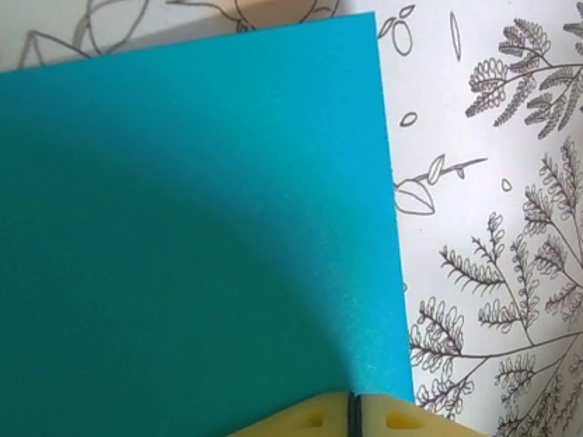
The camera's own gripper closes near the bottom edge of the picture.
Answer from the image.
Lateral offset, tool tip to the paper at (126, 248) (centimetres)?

2.7 centimetres to the left, more or less.

